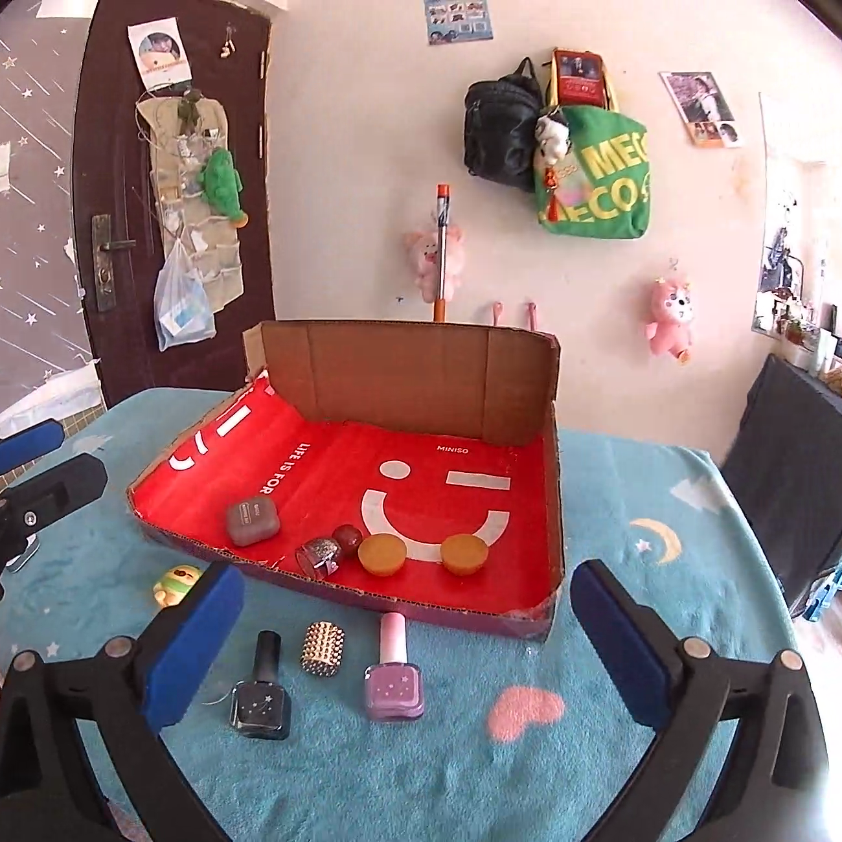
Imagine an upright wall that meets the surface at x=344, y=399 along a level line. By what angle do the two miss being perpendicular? 89°
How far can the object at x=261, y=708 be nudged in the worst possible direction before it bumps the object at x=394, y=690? 4.5cm
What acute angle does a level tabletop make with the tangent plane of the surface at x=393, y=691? 6°
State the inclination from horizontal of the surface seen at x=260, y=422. 37°
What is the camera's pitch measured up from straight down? 62°
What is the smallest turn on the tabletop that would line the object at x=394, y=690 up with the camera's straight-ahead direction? 3°
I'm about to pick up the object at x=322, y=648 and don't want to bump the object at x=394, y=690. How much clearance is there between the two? 1.9cm
